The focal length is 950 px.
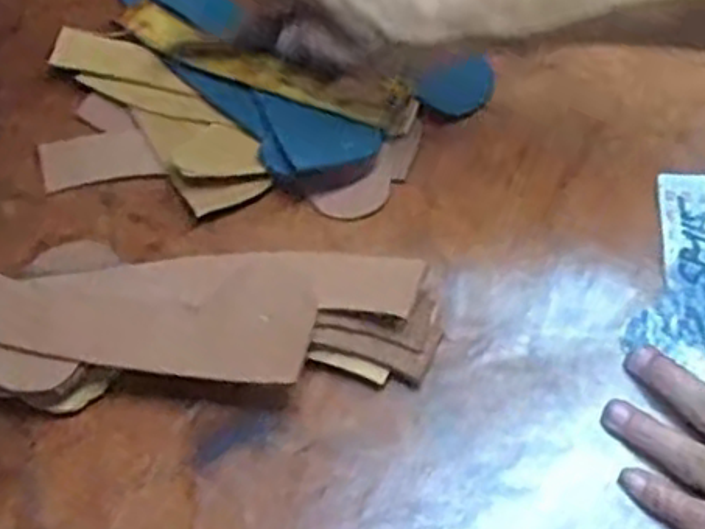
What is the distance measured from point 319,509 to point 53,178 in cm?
25.0

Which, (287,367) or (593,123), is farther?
(593,123)

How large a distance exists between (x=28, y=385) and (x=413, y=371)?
18.6 centimetres

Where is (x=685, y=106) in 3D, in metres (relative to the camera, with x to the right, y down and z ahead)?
(0.192, -0.091, 0.541)

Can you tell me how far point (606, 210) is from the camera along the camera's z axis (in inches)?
20.25

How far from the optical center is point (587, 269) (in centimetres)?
49.7

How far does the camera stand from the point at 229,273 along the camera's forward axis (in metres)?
0.481

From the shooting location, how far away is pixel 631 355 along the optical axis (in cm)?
47.2

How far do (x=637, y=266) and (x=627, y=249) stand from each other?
0.012 meters

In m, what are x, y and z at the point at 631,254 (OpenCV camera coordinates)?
(0.148, -0.005, 0.500)

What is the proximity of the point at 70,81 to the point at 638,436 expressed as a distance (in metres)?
0.383

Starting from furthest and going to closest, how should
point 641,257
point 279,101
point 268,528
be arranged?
point 279,101
point 641,257
point 268,528

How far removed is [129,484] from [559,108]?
1.033ft

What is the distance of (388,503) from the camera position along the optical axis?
1.476ft

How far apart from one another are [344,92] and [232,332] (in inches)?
6.50

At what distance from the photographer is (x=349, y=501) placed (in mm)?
452

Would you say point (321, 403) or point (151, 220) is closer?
point (321, 403)

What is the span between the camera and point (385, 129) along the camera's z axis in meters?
0.537

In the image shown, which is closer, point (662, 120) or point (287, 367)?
point (287, 367)

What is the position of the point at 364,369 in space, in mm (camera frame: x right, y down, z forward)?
(6, 52, 472)

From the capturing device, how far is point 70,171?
0.554m

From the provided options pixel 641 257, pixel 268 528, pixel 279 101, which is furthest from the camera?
pixel 279 101

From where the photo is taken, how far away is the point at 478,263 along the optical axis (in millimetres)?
502
